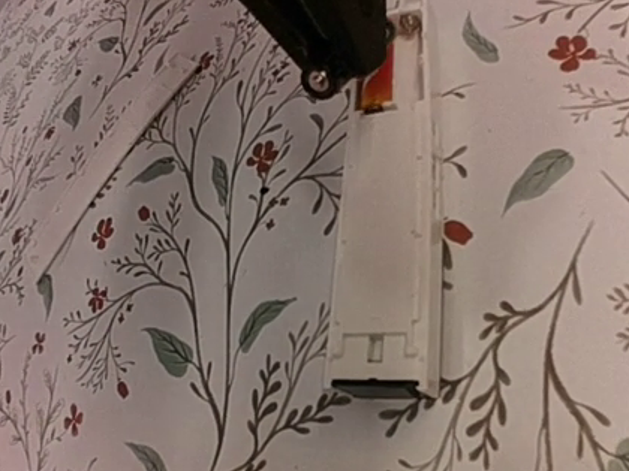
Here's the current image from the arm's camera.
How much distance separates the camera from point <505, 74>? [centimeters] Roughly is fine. Roughly 18 centimeters
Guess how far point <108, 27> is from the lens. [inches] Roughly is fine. Roughly 14 inches
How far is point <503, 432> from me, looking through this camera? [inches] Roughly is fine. Roughly 5 inches
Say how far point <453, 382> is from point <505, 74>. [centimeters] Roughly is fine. Roughly 12 centimeters
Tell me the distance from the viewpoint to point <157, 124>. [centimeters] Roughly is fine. Roughly 26 centimeters
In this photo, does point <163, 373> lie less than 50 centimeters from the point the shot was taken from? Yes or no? Yes
